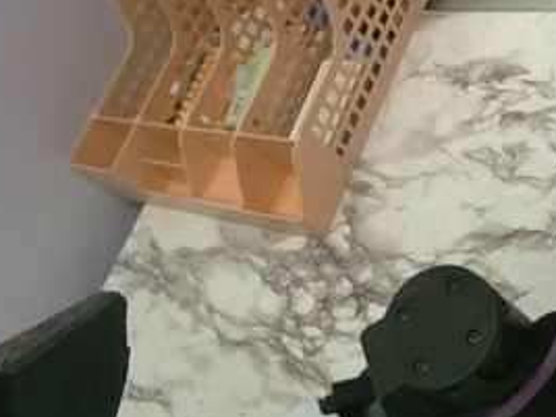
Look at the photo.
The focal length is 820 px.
1. Guess how far the point at x=438, y=357 is from the lens. Use cm.
34.7 cm
2. Guess how far the point at x=413, y=218 is from the lens. Use cm.
75.4 cm
3. Guess how far the point at x=131, y=67 is from the lens. Use cm.
100.5 cm
4. Guess how far the point at x=490, y=347 is from the lens. Use cm.
33.5 cm
5. Guess how far the point at x=527, y=133 is from the lens. Use cm.
71.9 cm
6. Guess how far the point at x=88, y=115 is from the lens. Use cm.
98.3 cm
7. Check whether the distance from the camera to the point at x=544, y=287 is below 30 cm.
no
8. Calculate the distance from the point at x=438, y=357 to the point at x=544, y=287. Use cm.
33.0 cm
